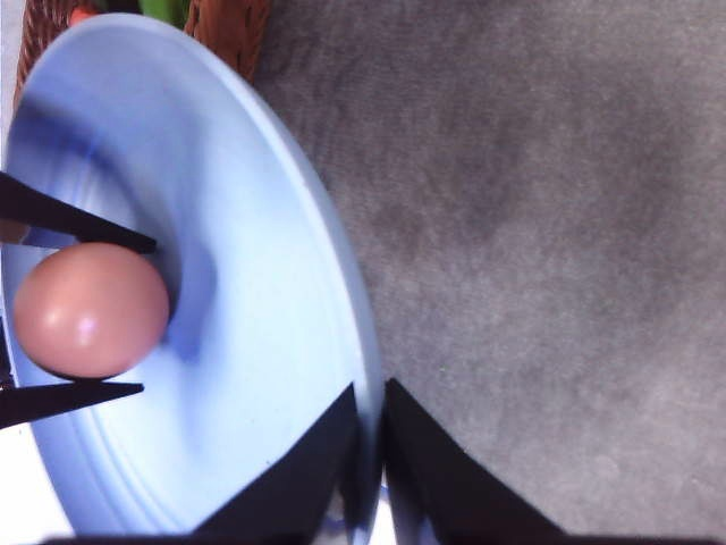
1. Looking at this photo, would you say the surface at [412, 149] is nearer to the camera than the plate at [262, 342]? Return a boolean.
False
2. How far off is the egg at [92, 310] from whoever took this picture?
Roughly 15.5 centimetres from the viewpoint.
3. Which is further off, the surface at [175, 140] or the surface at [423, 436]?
The surface at [175, 140] is deeper.
